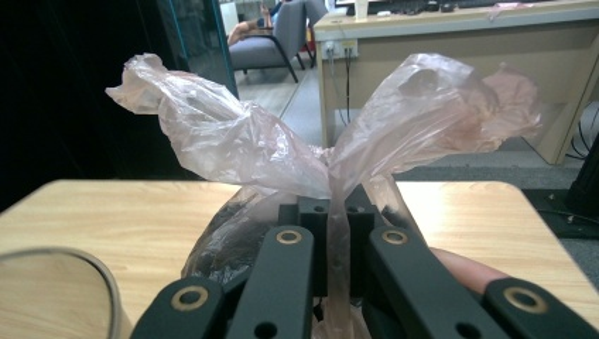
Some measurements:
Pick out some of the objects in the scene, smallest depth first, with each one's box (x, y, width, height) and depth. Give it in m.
1. beige desk: [0, 181, 599, 147], 0.424 m
2. beige desk: [314, 0, 285, 164], 1.274 m
3. gray armchair: [229, 0, 78, 82], 3.012 m

